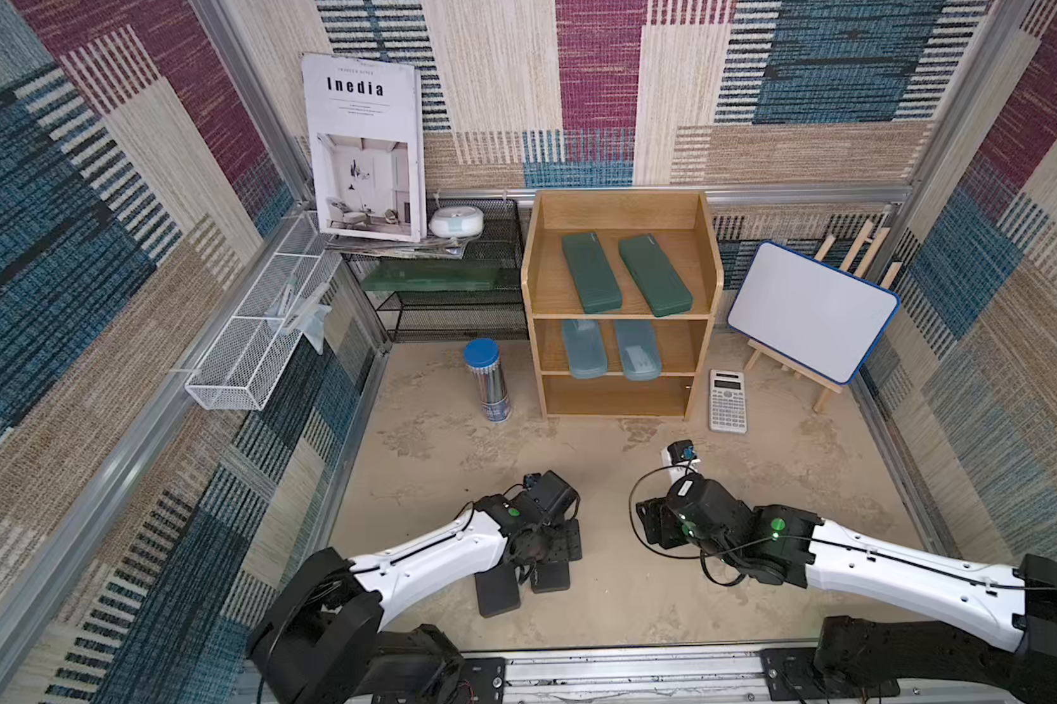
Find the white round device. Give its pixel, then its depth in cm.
(454, 221), 87.6 cm
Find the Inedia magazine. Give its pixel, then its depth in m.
(368, 118), 0.775 m
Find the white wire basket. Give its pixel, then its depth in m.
(239, 367), 0.718 m
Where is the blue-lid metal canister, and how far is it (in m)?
(481, 356), 0.920 m
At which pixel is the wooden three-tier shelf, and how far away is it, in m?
(627, 286), 0.869 m
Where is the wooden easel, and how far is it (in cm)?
(888, 273), 90.9 cm
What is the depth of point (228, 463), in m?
0.751
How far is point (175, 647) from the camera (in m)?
0.652
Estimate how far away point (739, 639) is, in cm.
79.6
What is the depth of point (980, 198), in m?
0.817
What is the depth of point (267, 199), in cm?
85.2
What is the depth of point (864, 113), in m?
0.861
